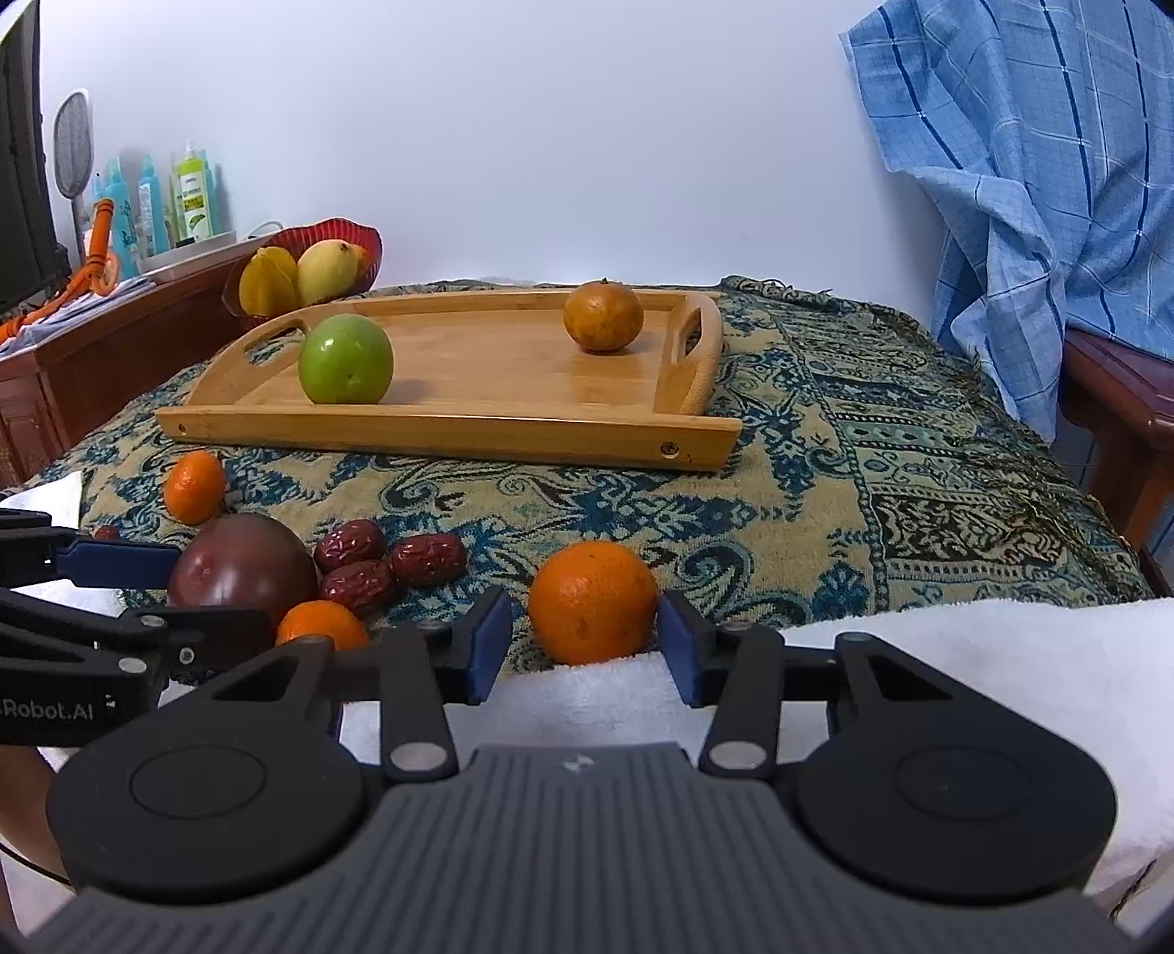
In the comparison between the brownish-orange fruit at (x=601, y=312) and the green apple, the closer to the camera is the green apple.
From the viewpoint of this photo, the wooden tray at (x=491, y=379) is 13.5 in away.
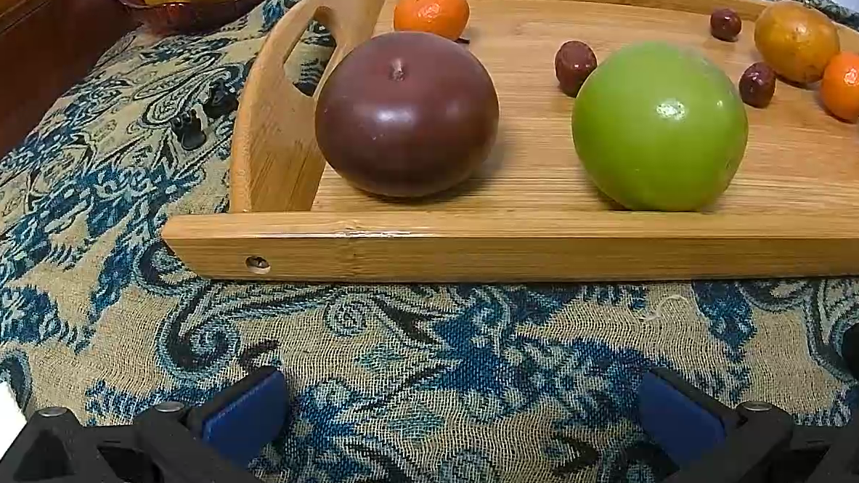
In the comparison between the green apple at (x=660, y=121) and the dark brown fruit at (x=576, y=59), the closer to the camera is the green apple.
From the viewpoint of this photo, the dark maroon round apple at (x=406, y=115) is 6.6 in away.
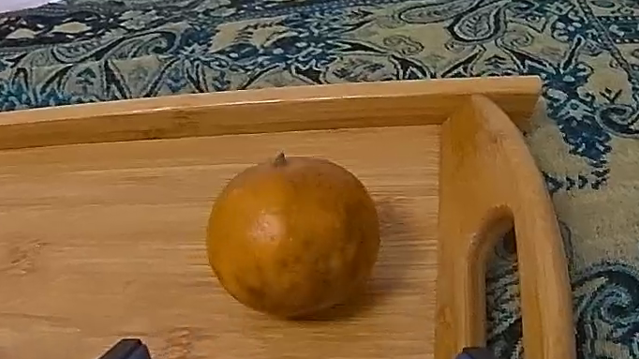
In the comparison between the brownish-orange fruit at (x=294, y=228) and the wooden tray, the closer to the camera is the brownish-orange fruit.
